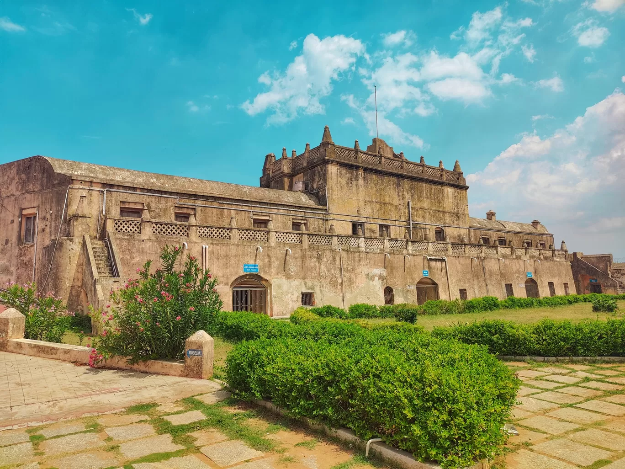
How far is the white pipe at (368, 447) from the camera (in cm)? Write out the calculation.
Endpoints: (380, 438), (365, 456)
Actual size ≈ 26.1 cm
Apparent size = sqrt((380 - 365)^2 + (456 - 438)^2) = 23 px
Focal length ≈ 410 px
Depth = focal length * actual size / apparent size = 410 * 26.1 / 23 = 465.3 cm
